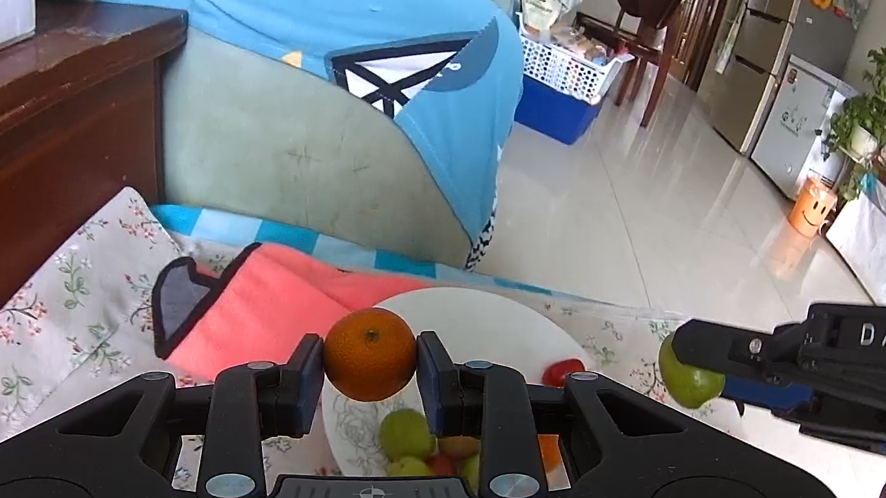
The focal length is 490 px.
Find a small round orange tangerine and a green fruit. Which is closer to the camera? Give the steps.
Small round orange tangerine: pixel (371, 348), depth ≈ 13.3 cm
Green fruit: pixel (689, 384), depth ≈ 15.7 cm
Compare the depths: 13.3 < 15.7
Closer to the camera: small round orange tangerine
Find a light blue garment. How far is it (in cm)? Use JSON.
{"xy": [277, 5], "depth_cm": 35.9}
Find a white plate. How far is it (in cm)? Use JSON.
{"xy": [476, 325], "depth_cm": 34.8}
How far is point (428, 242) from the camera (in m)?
0.444
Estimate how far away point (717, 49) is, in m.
2.951
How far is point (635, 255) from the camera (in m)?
1.154
